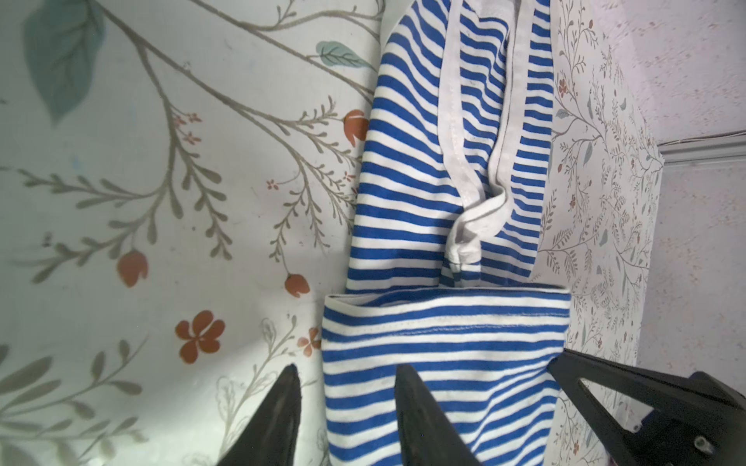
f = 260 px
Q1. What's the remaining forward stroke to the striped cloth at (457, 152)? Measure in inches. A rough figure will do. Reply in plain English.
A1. Depth-wise, along the approach, the striped cloth at (457, 152) lies in front of the fingers by 4 in.

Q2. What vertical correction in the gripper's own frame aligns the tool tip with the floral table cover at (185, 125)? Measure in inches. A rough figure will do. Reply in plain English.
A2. In gripper coordinates, the vertical correction needed to align with the floral table cover at (185, 125) is 3 in up.

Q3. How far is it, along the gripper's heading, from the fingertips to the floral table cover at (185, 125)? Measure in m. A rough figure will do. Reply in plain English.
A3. Counting only the direction the gripper points, the floral table cover at (185, 125) is ahead of the jaw tips by 0.03 m.

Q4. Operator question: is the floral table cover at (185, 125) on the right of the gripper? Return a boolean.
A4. False

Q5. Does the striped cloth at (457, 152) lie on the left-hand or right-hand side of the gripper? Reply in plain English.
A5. The side of the gripper that the striped cloth at (457, 152) is on is the right.

